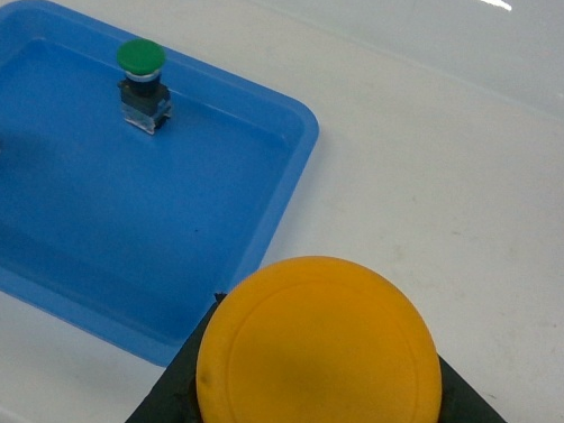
Query: Give the depth of the spot at <170, 382> relative to the camera.
Result: 0.071 meters
Query: In this image, which is closer: the spot at <373, 275> or the spot at <452, 177>?
Result: the spot at <373, 275>
Query: How far is the spot at <280, 36> from me, looking through this camera?
Result: 0.505 meters
